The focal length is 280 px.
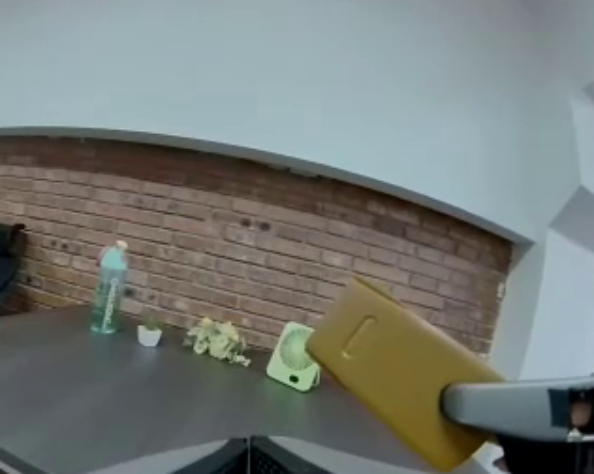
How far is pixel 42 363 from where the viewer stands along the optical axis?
379mm

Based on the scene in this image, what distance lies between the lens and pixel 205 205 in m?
1.060

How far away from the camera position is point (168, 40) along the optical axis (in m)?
1.008

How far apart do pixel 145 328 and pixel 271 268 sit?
1.656 feet

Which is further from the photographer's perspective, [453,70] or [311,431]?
[453,70]

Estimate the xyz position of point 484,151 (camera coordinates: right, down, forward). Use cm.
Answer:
(75.2, -36.7, 108.4)

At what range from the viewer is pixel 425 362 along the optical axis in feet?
0.597

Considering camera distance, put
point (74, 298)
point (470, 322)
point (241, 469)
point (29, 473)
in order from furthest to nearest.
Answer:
point (470, 322) > point (74, 298) > point (29, 473) > point (241, 469)

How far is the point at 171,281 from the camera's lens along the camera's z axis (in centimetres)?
99.9

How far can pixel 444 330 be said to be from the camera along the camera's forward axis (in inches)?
43.12

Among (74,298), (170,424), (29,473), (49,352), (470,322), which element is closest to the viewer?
(29,473)

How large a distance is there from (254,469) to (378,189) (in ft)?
3.519

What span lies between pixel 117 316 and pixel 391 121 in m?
1.147

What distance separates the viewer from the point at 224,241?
1.047 metres

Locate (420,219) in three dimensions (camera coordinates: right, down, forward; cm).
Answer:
(50.0, -8.3, 115.0)

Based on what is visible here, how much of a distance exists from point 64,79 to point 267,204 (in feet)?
3.412

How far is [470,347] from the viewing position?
109.9cm

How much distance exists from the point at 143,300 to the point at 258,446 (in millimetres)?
1071

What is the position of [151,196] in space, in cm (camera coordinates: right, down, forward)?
(-56.4, -17.7, 104.2)

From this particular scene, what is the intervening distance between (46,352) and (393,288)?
1.133 metres

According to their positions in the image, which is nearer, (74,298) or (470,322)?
(74,298)

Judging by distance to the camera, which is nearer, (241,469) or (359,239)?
(241,469)

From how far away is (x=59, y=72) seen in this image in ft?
3.111
